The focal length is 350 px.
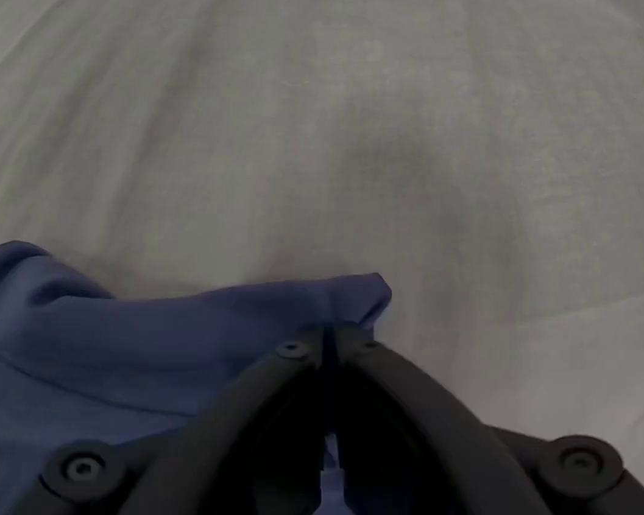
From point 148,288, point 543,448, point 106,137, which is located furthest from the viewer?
point 106,137

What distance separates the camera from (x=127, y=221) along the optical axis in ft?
0.505

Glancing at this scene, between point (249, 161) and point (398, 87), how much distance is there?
0.295 ft

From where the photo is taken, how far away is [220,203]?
0.506 feet

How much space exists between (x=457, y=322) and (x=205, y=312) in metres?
0.098

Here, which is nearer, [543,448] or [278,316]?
[543,448]

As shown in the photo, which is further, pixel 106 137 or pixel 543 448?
pixel 106 137

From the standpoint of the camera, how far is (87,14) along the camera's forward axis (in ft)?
0.714

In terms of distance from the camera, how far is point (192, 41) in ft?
0.624

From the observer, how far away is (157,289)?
144 millimetres

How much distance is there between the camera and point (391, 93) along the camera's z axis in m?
0.168

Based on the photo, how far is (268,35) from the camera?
187 mm

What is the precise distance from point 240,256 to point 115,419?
9.1 centimetres

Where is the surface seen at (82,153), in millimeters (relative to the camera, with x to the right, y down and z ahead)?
(-143, -53, 167)

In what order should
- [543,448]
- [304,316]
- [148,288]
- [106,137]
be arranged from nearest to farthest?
[543,448] < [304,316] < [148,288] < [106,137]

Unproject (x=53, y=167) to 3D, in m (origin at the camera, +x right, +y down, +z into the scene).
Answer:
(-0.164, -0.044, 0.165)

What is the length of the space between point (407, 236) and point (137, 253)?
123mm

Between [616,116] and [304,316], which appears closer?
[304,316]

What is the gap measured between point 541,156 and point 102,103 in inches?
10.37

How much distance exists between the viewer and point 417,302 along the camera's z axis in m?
0.138

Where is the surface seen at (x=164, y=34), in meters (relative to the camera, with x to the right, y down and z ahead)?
(-0.117, -0.153, 0.196)

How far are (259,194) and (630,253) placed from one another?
0.191 m

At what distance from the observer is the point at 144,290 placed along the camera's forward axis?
0.144m
